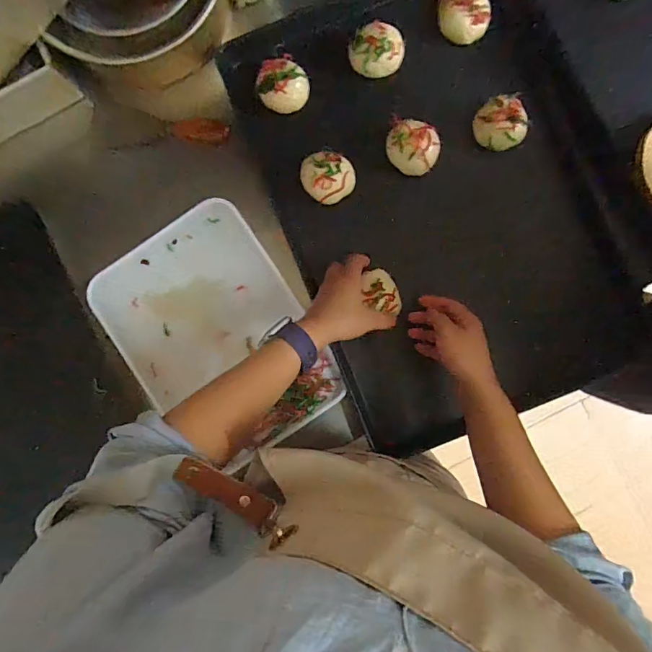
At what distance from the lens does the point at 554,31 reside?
1.821 ft

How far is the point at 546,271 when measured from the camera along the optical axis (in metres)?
0.66

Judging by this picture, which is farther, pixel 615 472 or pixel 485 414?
pixel 615 472

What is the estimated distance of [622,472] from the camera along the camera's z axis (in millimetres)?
1370

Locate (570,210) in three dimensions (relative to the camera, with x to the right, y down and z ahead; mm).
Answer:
(344, -163, 615)

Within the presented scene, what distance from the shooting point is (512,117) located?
56.2cm

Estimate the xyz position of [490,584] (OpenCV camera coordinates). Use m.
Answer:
(0.080, 0.126, 0.213)

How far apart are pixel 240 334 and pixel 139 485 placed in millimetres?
325

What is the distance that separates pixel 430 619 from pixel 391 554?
35 mm

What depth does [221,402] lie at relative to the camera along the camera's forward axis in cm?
37.7

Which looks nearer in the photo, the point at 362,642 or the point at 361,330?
the point at 362,642

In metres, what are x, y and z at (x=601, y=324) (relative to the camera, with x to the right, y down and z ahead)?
(0.392, -0.002, 0.622)

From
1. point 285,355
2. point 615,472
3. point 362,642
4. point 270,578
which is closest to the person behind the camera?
point 362,642

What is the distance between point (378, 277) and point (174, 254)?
0.28 metres

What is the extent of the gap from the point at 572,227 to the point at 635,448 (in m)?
1.09

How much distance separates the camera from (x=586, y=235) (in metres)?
0.61

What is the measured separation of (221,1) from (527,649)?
0.73 metres

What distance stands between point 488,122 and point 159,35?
447 mm

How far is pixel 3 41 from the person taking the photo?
1.705ft

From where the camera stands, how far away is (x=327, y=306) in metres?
0.50

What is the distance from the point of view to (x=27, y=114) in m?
0.55

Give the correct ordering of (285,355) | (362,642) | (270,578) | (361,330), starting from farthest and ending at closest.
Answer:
(361,330)
(285,355)
(270,578)
(362,642)

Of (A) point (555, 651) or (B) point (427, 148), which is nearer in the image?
(A) point (555, 651)
